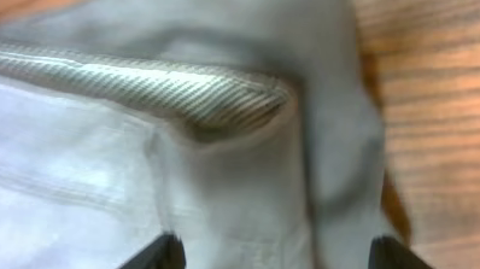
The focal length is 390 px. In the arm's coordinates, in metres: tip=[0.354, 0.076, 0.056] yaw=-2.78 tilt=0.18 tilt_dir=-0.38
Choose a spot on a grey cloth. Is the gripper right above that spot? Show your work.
Grey cloth: at (46, 175)
Spot straight below the gripper: (296, 156)
Gap right in the image ≈ -0.114 m
Gap up in the image ≈ -0.019 m
Image right, in the arm's axes = (cos(yaw), sin(yaw)) = (cos(-2.78), sin(-2.78)) = (-0.935, -0.354)
Image up, in the arm's axes = (-sin(yaw), cos(yaw)) = (0.354, -0.935)
Move = gap right · image right + gap up · image up = -0.114 · (-0.935, -0.354) + (-0.019) · (0.354, -0.935) = (0.100, 0.058) m
Target = tip + move = (0.354, 0.076) + (0.100, 0.058) = (0.454, 0.134) m
Length of the move = √(0.100² + 0.058²) = 0.116 m
Lined up (within 0.02 m)? 0.116 ≥ 0.02, so no
